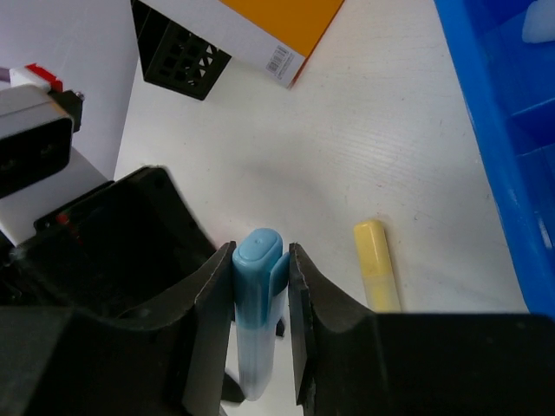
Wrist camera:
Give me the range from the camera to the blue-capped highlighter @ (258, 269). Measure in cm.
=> Approximately 12.3 cm.
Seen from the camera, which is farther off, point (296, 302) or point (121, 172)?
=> Point (121, 172).
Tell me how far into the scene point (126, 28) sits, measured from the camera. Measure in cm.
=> Approximately 75.0 cm.
